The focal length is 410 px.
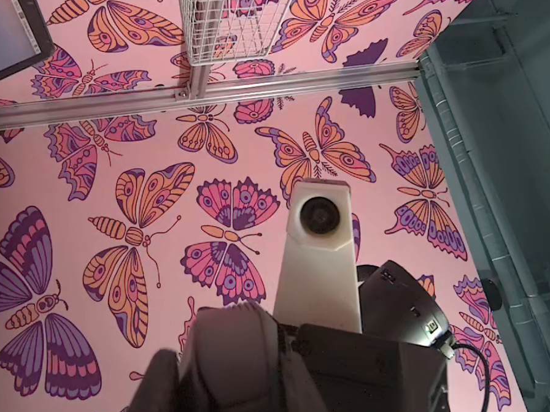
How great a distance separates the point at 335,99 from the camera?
0.922 meters

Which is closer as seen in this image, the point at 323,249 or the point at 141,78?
the point at 323,249

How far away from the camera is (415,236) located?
2.950 feet

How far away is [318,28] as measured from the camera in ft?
2.434

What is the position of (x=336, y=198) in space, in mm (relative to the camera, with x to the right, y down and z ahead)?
(33, -6, 241)

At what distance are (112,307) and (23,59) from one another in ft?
1.642

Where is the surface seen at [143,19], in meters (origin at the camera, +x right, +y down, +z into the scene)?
(-0.205, -0.273, 0.595)

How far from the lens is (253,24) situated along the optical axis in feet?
2.240

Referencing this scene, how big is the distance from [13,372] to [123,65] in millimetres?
514

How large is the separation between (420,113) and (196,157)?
20.61 inches

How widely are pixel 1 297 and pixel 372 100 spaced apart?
0.822 meters

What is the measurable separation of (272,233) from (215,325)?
742 millimetres

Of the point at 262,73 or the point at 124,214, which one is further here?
the point at 262,73

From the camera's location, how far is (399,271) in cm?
32.0

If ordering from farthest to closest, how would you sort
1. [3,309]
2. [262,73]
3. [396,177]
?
1. [396,177]
2. [262,73]
3. [3,309]

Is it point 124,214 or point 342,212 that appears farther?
point 124,214

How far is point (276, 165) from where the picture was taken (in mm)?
860

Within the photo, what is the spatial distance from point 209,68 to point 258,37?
0.105 metres

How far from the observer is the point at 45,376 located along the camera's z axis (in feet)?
2.255

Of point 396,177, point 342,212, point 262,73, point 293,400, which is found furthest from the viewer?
point 396,177

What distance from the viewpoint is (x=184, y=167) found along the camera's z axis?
0.813 m

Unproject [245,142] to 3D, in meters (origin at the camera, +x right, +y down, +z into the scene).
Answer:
(-0.066, -0.128, 0.853)

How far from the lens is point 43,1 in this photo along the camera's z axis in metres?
0.496
